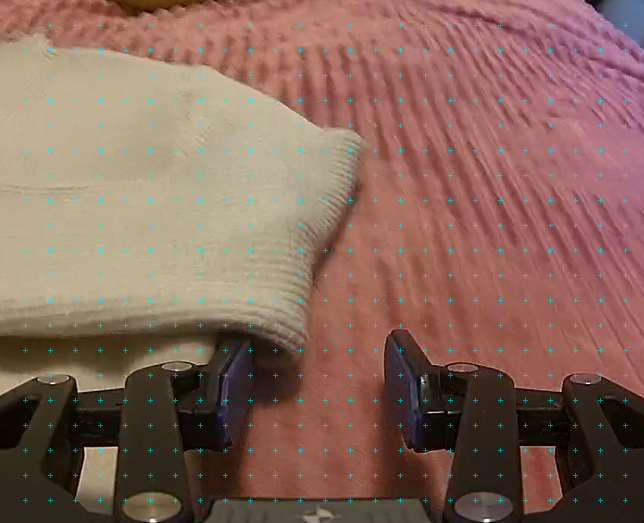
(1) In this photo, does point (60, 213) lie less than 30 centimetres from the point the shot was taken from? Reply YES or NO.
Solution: YES
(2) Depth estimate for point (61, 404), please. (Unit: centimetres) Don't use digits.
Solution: eight centimetres
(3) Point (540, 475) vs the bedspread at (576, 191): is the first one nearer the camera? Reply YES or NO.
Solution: YES
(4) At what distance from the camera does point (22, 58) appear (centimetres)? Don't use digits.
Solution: twenty-nine centimetres
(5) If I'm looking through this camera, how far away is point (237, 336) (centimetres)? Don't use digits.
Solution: fourteen centimetres
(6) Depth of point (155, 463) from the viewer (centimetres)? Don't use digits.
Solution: seven centimetres
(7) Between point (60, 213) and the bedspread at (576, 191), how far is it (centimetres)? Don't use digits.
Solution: twenty-four centimetres
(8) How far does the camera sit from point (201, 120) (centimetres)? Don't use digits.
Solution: twenty-five centimetres
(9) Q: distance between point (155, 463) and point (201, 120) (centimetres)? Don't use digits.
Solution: twenty-one centimetres
